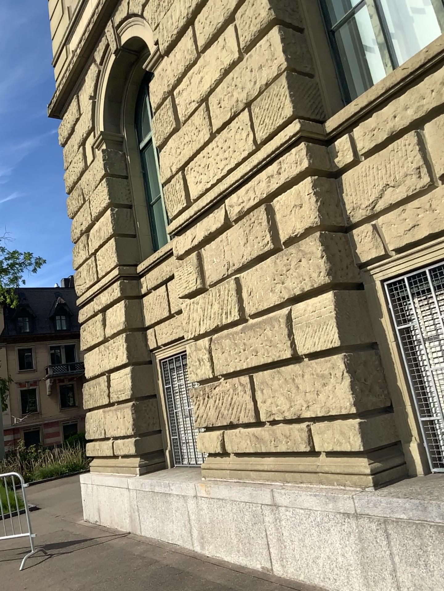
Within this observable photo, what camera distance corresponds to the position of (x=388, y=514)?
336 centimetres

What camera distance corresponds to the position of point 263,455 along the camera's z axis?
4551mm

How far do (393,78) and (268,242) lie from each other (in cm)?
168

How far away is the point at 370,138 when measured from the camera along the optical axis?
4016 millimetres

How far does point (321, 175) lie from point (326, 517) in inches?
110

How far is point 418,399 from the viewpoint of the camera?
3842 mm

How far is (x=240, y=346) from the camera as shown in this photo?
4.83 metres

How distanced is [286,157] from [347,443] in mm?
2544

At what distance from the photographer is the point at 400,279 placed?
3875 millimetres

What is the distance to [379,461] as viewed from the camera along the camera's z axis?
365 centimetres

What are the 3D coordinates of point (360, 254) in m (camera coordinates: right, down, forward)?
(1.17, -0.29, 4.12)

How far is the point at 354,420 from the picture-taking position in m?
3.79

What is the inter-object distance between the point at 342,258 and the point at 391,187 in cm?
67

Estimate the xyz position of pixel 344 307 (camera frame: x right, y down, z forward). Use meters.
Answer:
(1.00, 0.14, 3.97)

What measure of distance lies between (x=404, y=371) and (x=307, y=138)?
2154 millimetres

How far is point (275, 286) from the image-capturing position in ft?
14.6

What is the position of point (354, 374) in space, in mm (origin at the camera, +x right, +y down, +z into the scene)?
(1040, 665, 3861)
